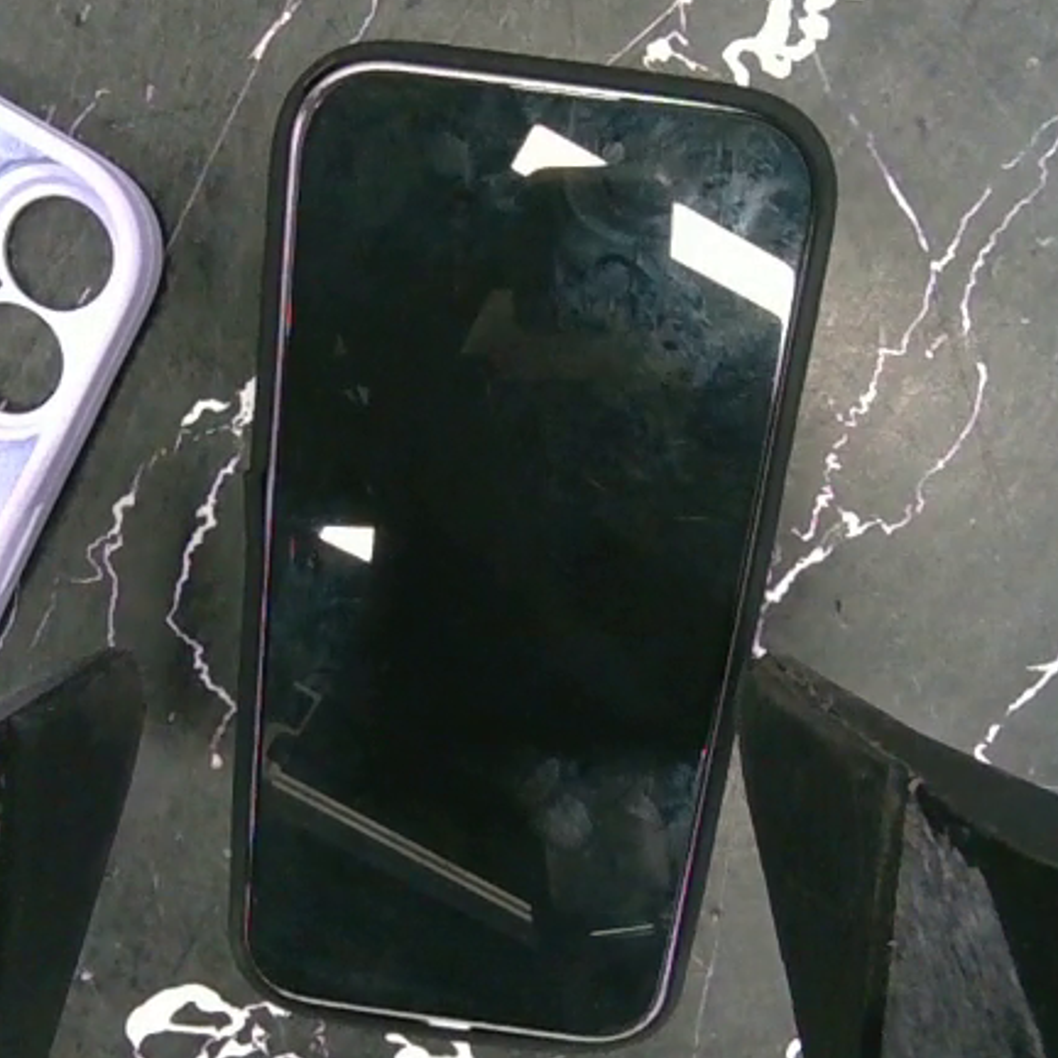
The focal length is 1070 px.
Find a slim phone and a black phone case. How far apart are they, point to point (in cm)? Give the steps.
Slim phone: at (554, 221), depth ≈ 14.1 cm
Black phone case: at (743, 99), depth ≈ 13.7 cm
Offset in the image plane ≈ 2.8 cm
Depth offset = 14.1 - 13.7 = 0.4 cm
Distance = √(offset in the image plane² + depth offset²) = √(2.8² + 0.4²) = 2.8 cm
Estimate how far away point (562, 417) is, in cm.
14.7
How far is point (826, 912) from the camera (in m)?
0.111
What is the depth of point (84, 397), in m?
0.157
